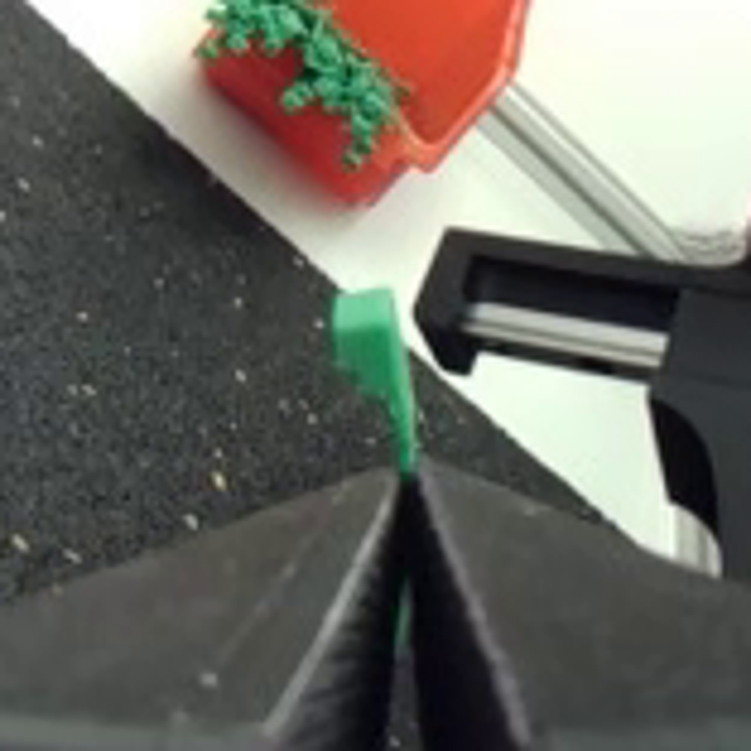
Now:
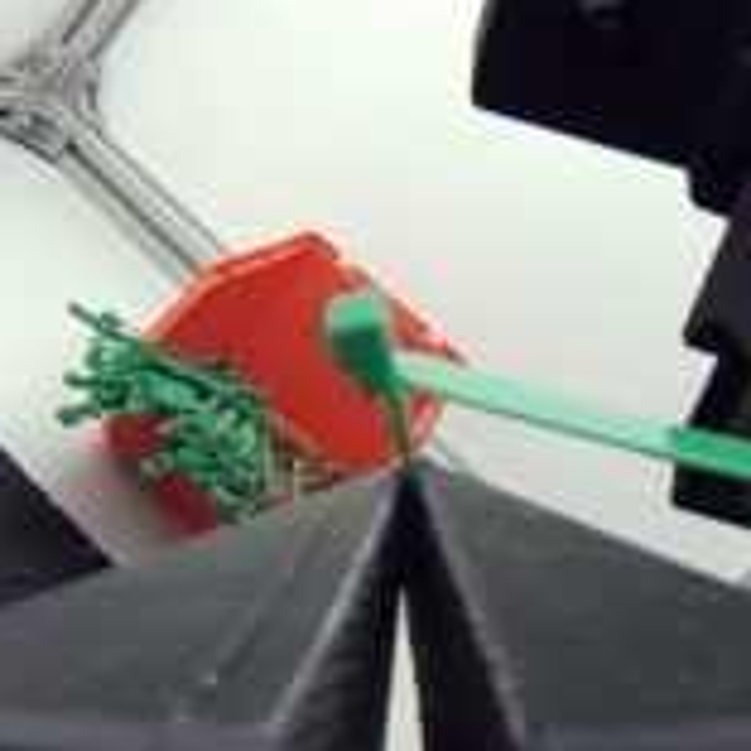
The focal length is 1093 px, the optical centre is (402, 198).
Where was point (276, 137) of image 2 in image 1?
out of view
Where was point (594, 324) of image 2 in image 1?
out of view
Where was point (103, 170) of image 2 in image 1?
out of view
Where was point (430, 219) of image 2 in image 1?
out of view
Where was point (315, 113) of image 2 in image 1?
out of view
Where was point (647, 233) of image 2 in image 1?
out of view
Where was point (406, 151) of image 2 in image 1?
out of view
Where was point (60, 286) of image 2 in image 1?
out of view
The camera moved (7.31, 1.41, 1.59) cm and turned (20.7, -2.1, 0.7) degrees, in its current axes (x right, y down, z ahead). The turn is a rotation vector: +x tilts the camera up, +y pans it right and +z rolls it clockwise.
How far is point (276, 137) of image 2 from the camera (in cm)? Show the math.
Same point in image 1: out of view, so can't triangulate
Estimated depth: about 86.6 cm
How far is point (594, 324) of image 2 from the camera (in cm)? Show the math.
Same point in image 1: out of view, so can't triangulate
Estimated depth: about 81.1 cm
